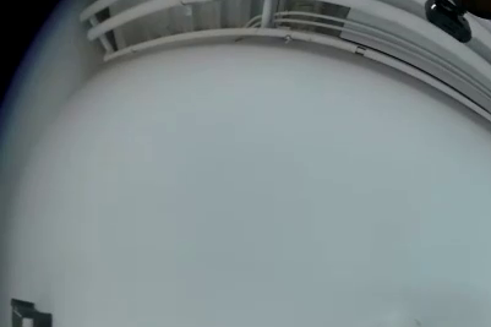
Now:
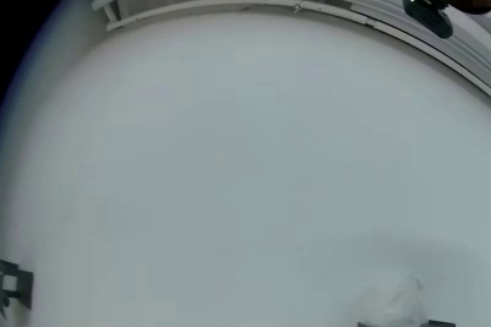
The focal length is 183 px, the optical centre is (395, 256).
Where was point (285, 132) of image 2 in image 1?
[289, 186]
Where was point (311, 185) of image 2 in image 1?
[318, 238]
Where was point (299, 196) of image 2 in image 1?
[308, 250]
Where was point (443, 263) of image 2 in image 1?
[439, 297]
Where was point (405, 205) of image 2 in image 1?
[402, 247]
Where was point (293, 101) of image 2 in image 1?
[292, 150]
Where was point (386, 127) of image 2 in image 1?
[381, 170]
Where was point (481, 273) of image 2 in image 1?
[475, 300]
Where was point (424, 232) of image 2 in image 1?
[420, 270]
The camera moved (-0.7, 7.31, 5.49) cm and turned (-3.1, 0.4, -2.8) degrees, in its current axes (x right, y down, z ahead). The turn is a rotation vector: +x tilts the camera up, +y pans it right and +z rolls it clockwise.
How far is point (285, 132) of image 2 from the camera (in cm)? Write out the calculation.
In image 1: (289, 186)
Lens distortion: too large to triangulate
Depth: about 32.9 cm
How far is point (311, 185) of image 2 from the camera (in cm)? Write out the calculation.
In image 1: (318, 238)
Lens distortion: too large to triangulate
Depth: about 33.7 cm
